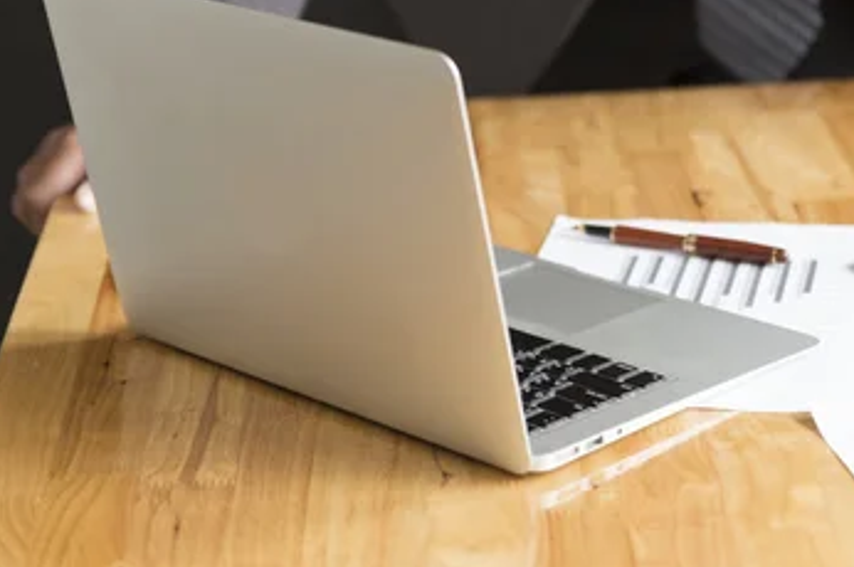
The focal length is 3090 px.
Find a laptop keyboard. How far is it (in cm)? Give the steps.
Location: (568, 380)
Endpoints: (517, 375), (665, 378)
Apparent size = sqrt((665 - 517)^2 + (378 - 375)^2) = 148 px
True size: about 8.2 cm
Depth = focal length * true size / apparent size = 3090 * 8.2 / 148 = 171.2 cm
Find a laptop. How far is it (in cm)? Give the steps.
Location: (359, 232)
Endpoints: (55, 48), (662, 417)
Apparent size = sqrt((662 - 55)^2 + (417 - 48)^2) = 710 px
True size: about 38.6 cm
Depth = focal length * true size / apparent size = 3090 * 38.6 / 710 = 168.0 cm
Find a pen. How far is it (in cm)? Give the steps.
Location: (687, 245)
Endpoints: (578, 228), (786, 257)
Apparent size = sqrt((786 - 578)^2 + (257 - 228)^2) = 210 px
True size: about 12.8 cm
Depth = focal length * true size / apparent size = 3090 * 12.8 / 210 = 188.3 cm
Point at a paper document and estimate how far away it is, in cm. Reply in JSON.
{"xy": [763, 297], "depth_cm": 183.2}
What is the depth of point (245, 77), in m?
1.651
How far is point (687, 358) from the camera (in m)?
1.734
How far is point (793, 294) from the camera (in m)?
1.833
